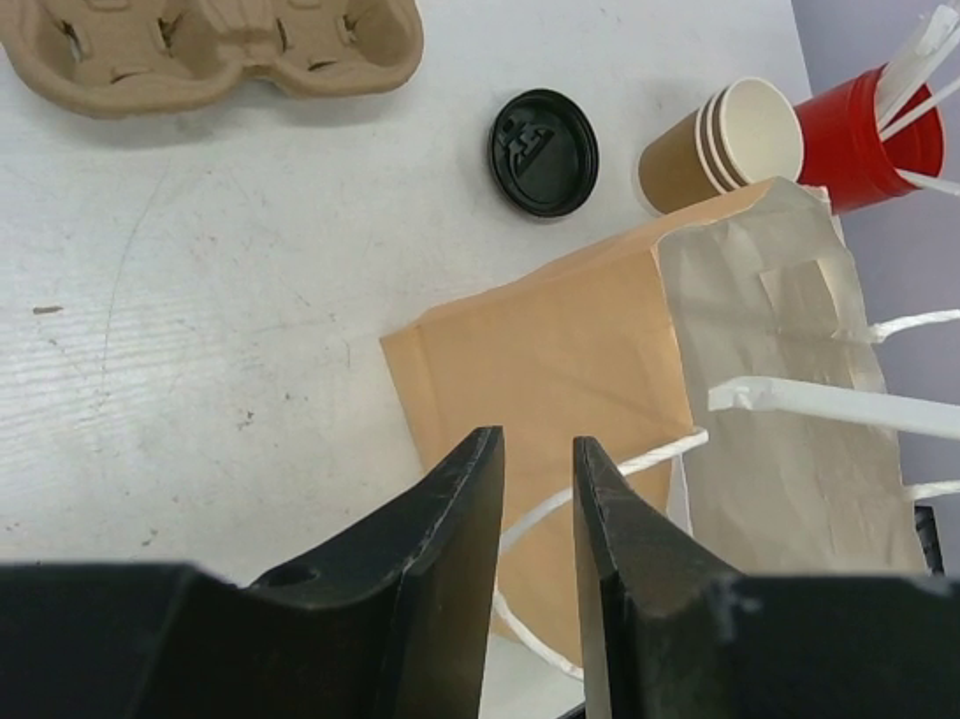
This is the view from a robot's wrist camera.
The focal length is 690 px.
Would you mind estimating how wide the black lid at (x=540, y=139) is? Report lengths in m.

0.090 m

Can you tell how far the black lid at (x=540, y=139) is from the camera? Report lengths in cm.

51.6 cm

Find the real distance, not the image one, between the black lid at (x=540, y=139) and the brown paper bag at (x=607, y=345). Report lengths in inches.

12.1 in

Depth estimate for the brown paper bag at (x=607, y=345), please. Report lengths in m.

0.256 m

